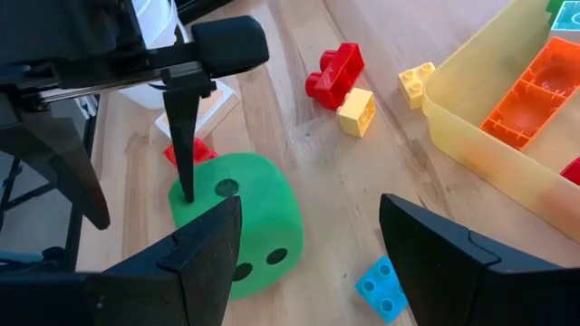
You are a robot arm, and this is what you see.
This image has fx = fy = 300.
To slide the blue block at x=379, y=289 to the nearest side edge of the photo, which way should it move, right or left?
Right.
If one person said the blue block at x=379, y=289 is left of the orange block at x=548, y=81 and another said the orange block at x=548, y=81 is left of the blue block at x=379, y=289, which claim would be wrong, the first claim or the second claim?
The second claim.
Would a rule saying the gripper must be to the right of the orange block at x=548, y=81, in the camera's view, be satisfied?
No.
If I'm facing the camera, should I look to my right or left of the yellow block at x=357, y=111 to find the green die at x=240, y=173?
Right.
